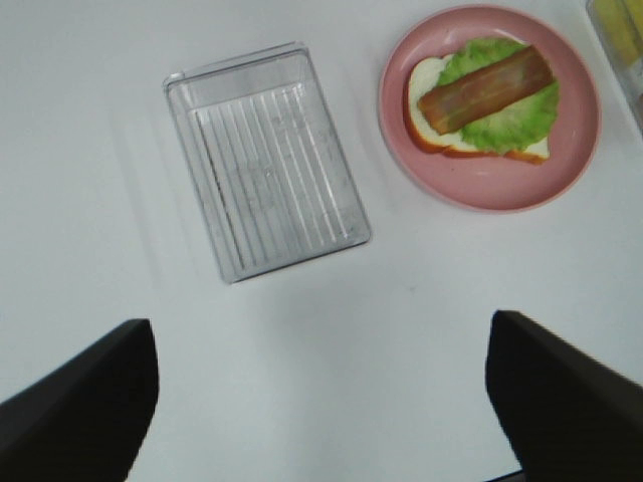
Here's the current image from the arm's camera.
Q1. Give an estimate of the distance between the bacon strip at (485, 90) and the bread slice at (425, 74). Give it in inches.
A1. 2.3 inches

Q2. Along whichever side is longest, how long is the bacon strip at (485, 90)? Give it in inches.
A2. 4.9 inches

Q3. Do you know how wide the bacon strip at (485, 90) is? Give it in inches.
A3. 1.6 inches

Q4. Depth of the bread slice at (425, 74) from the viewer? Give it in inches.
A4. 18.7 inches

